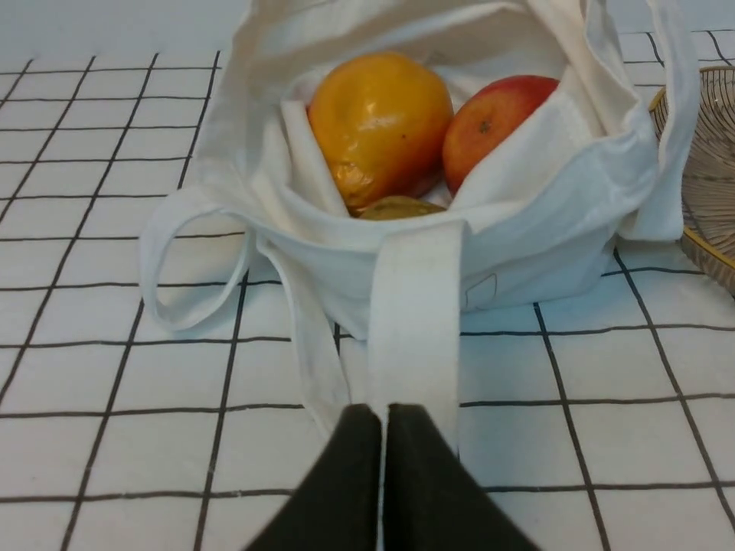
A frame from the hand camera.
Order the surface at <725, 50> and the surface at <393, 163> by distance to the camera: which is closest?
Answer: The surface at <393, 163>
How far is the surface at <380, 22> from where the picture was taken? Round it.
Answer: 36 cm
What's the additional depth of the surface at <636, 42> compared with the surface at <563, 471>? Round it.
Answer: 28 cm
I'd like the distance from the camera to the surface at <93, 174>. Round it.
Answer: 42 cm
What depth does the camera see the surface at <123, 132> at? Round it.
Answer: 45 cm
